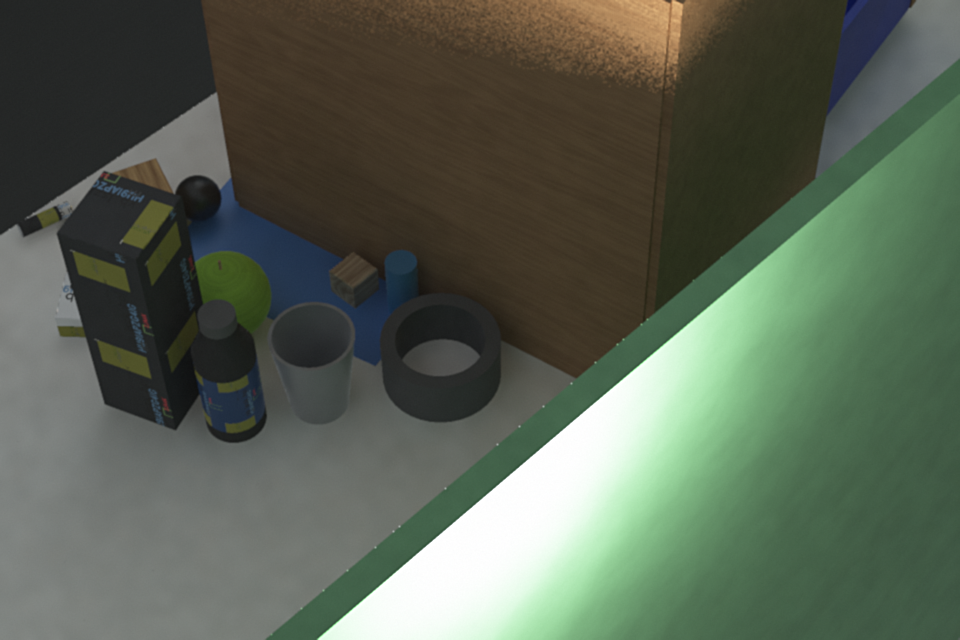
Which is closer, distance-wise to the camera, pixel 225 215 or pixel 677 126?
pixel 677 126

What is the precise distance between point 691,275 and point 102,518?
51.7cm

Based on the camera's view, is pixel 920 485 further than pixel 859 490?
Yes

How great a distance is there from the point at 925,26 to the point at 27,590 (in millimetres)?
1023

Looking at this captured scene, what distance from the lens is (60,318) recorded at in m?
1.650

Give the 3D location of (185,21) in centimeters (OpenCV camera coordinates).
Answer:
(-35.0, -35.5, 227.6)

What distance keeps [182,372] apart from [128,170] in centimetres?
22.8

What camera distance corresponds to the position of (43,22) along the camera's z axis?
2.105 metres

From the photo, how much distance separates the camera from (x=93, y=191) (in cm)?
147.6

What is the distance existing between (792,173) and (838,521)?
30.7 centimetres

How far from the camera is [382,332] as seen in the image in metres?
1.607

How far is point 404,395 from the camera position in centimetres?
159.4

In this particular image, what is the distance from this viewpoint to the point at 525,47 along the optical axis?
1.373 m

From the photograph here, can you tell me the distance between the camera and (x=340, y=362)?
154.1cm

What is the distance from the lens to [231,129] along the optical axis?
5.506 ft

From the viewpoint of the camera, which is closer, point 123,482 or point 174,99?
point 123,482

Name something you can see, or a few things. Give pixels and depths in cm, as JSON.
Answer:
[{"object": "battery", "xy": [44, 219], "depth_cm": 174.0}, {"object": "ball", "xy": [199, 197], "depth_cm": 171.8}]

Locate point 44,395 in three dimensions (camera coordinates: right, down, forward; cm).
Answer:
(-37.1, 6.4, 163.1)
